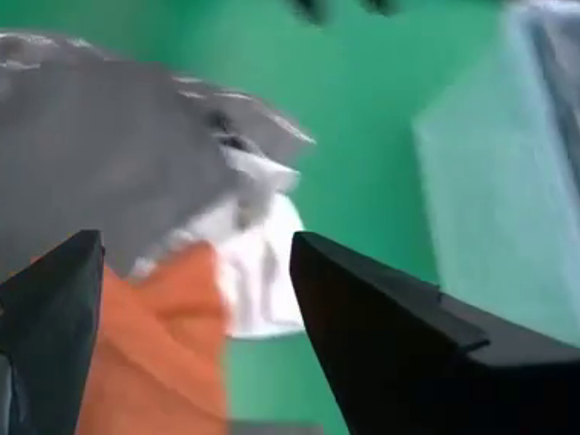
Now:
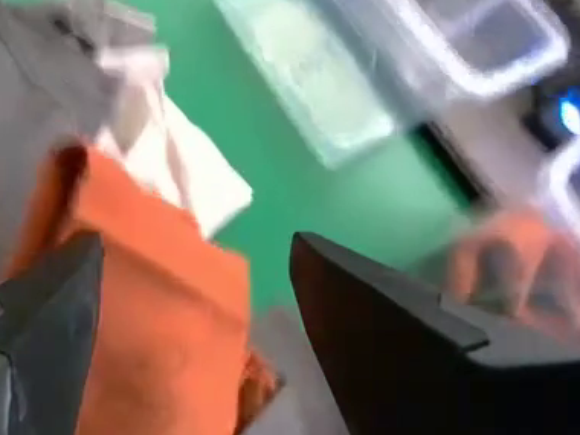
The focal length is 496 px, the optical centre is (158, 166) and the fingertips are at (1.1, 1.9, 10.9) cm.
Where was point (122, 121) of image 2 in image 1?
[231, 216]
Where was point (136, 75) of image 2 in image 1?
[264, 178]
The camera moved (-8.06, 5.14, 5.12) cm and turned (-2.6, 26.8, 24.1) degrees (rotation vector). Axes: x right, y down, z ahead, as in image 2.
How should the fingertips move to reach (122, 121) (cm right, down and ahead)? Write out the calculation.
Same point in image 1: (231, 216)
Lens distortion: small
With the camera's turn undone = (231, 216) rotated by (2.6, -26.8, -24.1) degrees = (10, 210)
Shift in x = 10 − 122 = -112 px
Pixels from centre = 10 − 158 = -148 px
Depth = (focal length × move right − pixels from centre × move ahead) / shift = (496 × (-8.06) − (-148) × 5.12) / (-112) = (-3997.76 − (-757.76)) / (-112) = -3240 / (-112) = 28.9 cm
Right of the camera = (x − centre x) × depth / focal length = (122 − 158) × 28.9 / 496 = -2.1 cm
Down from the camera = (y − centre y) × depth / focal length = (121 − 166) × 28.9 / 496 = -2.6 cm
Offset = (right, down, depth) − fingertips = (-2.1, -2.6, 28.9) − (1.1, 1.9, 10.9) = (-3.2, -4.5, 18.0) cm
Between the fingers? no
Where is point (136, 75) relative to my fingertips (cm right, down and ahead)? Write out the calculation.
Same point in image 1: (264, 178)
Lens distortion: small
With the camera's turn undone = (264, 178) rotated by (2.6, -26.8, -24.1) degrees = (25, 160)
Shift in x = 25 − 136 = -111 px
Pixels from centre = 25 − 158 = -133 px
Depth = (focal length × move right − pixels from centre × move ahead) / shift = (496 × (-8.06) − (-133) × 5.12) / (-111) = (-3997.76 − (-680.96)) / (-111) = -3316.8 / (-111) = 29.9 cm
Right of the camera = (x − centre x) × depth / focal length = (136 − 158) × 29.9 / 496 = -1.3 cm
Down from the camera = (y − centre y) × depth / focal length = (75 − 166) × 29.9 / 496 = -5.5 cm
Offset = (right, down, depth) − fingertips = (-1.3, -5.5, 29.9) − (1.1, 1.9, 10.9) = (-2.4, -7.4, 19.0) cm
Between the fingers? no
